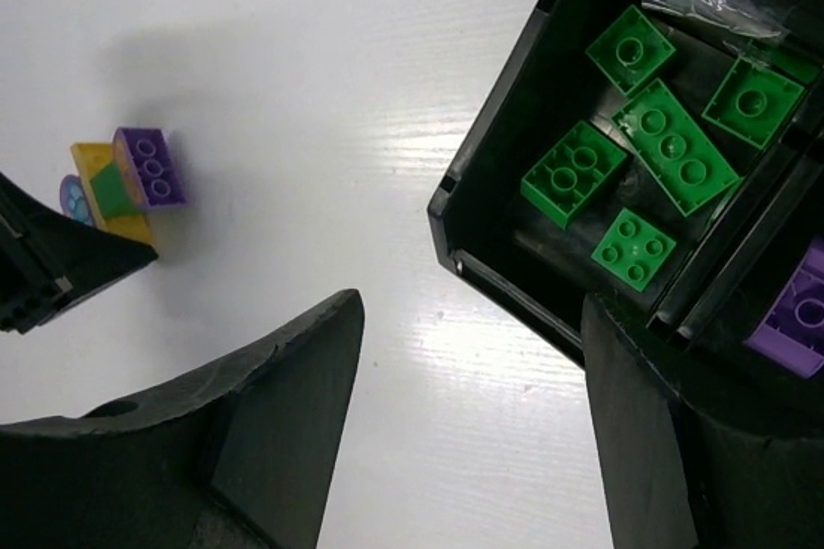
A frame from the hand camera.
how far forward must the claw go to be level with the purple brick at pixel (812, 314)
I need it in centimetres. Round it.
6
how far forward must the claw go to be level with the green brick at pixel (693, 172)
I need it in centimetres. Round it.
13
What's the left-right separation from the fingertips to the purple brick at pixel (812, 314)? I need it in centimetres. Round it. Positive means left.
-15
